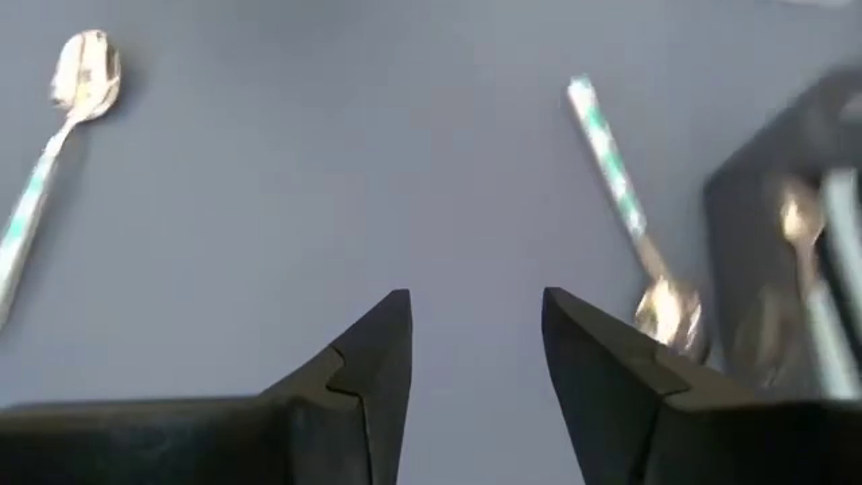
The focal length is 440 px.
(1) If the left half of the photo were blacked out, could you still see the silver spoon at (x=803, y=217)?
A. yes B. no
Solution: A. yes
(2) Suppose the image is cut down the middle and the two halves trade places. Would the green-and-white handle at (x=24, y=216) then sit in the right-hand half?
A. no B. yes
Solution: B. yes
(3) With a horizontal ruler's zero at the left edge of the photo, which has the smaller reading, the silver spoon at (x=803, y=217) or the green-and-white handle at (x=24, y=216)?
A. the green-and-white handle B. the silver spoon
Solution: A. the green-and-white handle
